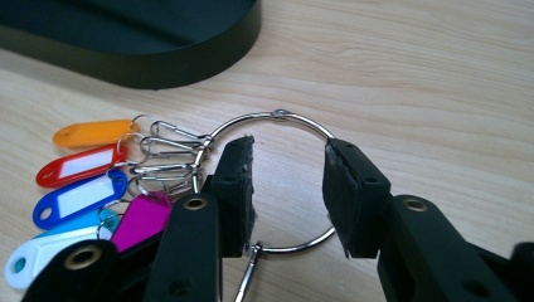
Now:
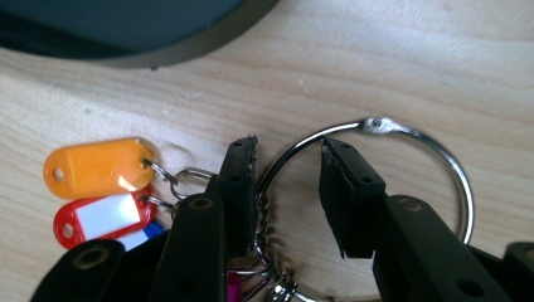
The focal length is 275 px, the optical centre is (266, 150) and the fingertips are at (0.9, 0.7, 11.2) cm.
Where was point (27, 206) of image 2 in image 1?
[26, 162]
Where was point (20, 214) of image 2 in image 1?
[16, 168]
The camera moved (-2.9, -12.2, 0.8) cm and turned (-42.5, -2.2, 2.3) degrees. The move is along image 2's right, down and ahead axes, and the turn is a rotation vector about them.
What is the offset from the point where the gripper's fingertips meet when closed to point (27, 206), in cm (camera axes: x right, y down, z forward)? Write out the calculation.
Match in image 1: (26, 162)
Lens distortion: small
With the camera's turn undone = (26, 162) rotated by (42.5, 2.2, -2.3) degrees = (-22, -62)
Parallax in y = -62 - 206 = -268 px
Pixels from centre = -62 - 150 = -212 px
Depth = (focal length * move down - pixels from centre * move ahead) / parallax = (275 * (-12.2) - (-212) * 0.8) / (-268) = (-3355 - (-169.6)) / (-268) = -3185.4 / (-268) = 11.9 cm
Right of the camera: about -10.5 cm
Down from the camera: about 2.5 cm
From the fingertips = (right, down, depth) - fingertips = (-10.5, 2.5, 11.9) - (0.9, 0.7, 11.2) = (-11.4, 1.8, 0.7) cm
Would closing now pinch that exact spot? no
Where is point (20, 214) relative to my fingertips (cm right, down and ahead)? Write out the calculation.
Match in image 1: (16, 168)
Lens distortion: small
With the camera's turn undone = (16, 168) rotated by (42.5, 2.2, -2.3) degrees = (-28, -52)
Parallax in y = -52 - 214 = -266 px
Pixels from centre = -52 - 150 = -202 px
Depth = (focal length * move down - pixels from centre * move ahead) / parallax = (275 * (-12.2) - (-202) * 0.8) / (-266) = (-3355 - (-161.6)) / (-266) = -3193.4 / (-266) = 12.0 cm
Right of the camera = (x - centre x) * depth / focal length = (20 - 266) * 12.0 / 275 = -10.7 cm
Down from the camera = (y - centre y) * depth / focal length = (214 - 150) * 12.0 / 275 = 2.8 cm
From the fingertips = (right, down, depth) - fingertips = (-10.7, 2.8, 12.0) - (0.9, 0.7, 11.2) = (-11.6, 2.1, 0.8) cm
Would closing now pinch that exact spot? no
